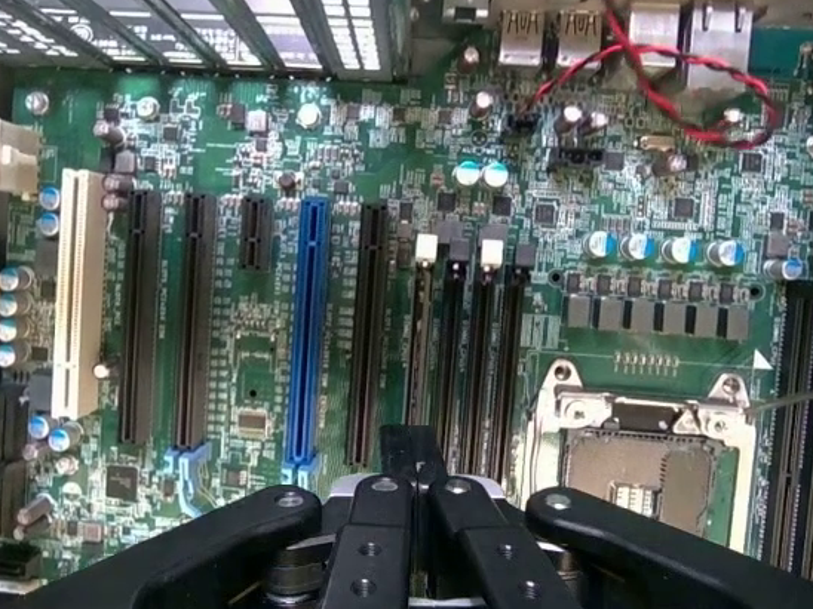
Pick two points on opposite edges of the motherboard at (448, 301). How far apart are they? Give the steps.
True size: about 27.3 cm
Edges: (5, 315), (788, 291)
Size in pixels = sqrt((788 - 5)^2 + (315 - 291)^2) = 783 px
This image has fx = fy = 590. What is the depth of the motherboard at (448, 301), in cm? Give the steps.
Distance = focal length * true size / size in pixels = 590 * 27.3 / 783 = 20.6 cm
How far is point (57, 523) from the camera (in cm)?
21.8
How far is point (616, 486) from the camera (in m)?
0.199
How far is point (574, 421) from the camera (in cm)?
19.5
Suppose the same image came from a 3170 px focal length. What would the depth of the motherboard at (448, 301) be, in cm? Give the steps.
Distance = focal length * true size / size in pixels = 3170 * 27.3 / 783 = 110.5 cm
